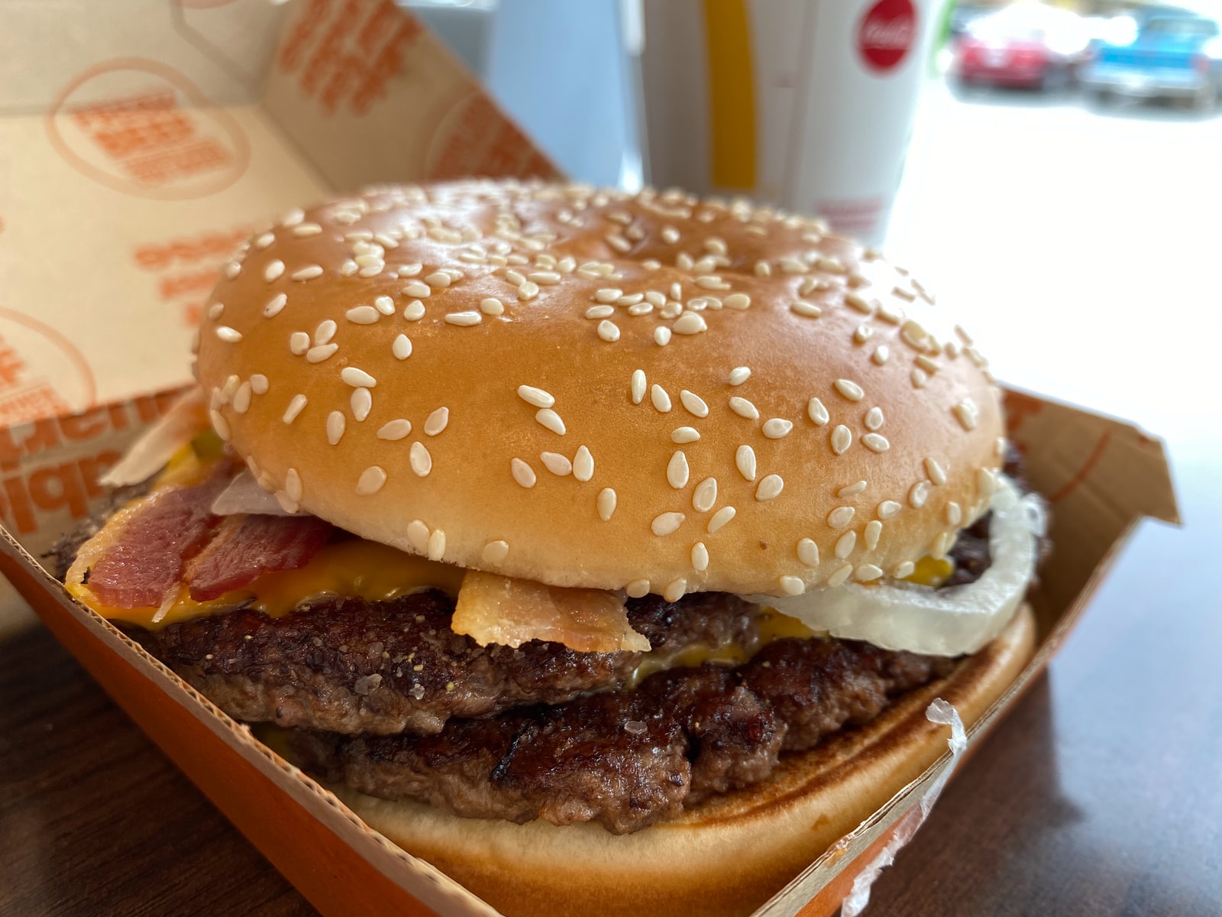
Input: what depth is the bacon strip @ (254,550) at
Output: 13.8cm
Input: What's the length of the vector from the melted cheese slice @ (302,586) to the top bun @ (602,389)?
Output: 4.5cm
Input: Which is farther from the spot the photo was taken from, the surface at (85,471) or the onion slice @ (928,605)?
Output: The surface at (85,471)
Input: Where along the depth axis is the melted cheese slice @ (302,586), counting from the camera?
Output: 13.7cm
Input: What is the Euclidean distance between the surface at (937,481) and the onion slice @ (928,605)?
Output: 2.0cm
